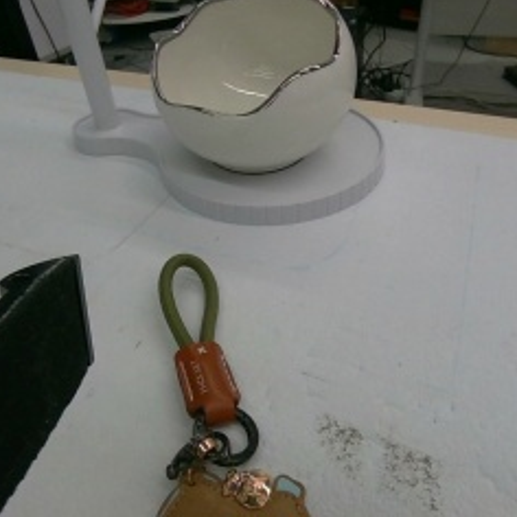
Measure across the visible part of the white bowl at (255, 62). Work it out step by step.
Physical span ~ 12.7 cm
Edges: (154, 82), (353, 82)
Span in pixels = 353 - 154 = 199 px
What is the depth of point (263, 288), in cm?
26.3
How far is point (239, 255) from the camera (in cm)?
28.4
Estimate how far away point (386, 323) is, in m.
0.240
